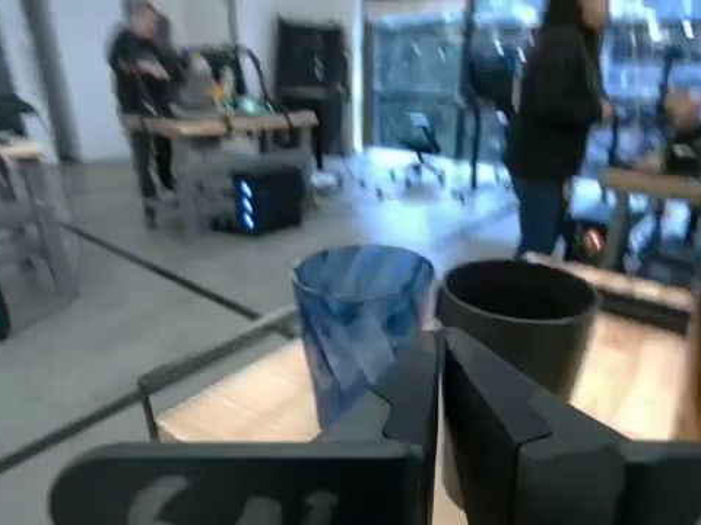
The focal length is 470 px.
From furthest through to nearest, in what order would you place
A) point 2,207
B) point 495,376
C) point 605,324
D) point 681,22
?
point 681,22 → point 2,207 → point 605,324 → point 495,376

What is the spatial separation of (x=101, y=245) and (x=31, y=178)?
102.3cm

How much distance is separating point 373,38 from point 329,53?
5.119ft

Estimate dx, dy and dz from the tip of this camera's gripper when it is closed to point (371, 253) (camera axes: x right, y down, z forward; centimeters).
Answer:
(-0.4, -2.7, 22.0)

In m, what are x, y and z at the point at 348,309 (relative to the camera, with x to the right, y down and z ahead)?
(-0.001, 0.026, 0.264)

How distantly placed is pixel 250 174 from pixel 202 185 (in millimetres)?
501

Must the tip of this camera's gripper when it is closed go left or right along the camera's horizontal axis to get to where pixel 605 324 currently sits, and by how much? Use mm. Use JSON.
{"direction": "right", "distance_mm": 406}

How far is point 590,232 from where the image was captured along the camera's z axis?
260.4 cm

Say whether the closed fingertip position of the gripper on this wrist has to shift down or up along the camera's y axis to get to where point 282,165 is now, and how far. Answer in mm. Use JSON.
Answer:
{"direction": "up", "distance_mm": 718}

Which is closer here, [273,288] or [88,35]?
[273,288]

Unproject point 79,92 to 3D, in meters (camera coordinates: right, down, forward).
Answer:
(-2.614, -1.651, 4.812)

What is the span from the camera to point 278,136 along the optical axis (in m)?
3.672

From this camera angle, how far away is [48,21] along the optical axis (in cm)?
454.9

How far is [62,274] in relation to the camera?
2626mm

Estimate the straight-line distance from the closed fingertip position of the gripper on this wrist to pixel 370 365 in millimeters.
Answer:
178

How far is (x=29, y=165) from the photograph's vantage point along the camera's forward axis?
2.384 meters

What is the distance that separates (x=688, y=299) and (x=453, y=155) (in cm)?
449.0

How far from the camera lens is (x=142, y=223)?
12.244 feet

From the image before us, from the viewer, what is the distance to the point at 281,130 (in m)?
3.644

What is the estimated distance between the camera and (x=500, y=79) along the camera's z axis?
413.9cm

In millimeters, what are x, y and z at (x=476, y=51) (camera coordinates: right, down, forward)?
(1173, -1952, 4289)

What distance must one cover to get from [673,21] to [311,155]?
9.425 feet

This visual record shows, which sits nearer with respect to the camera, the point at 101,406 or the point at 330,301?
the point at 330,301

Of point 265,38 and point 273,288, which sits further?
point 265,38

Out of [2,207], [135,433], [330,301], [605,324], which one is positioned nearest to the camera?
[330,301]

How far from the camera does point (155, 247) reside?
10.847 feet

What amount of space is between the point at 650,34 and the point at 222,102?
3.246m
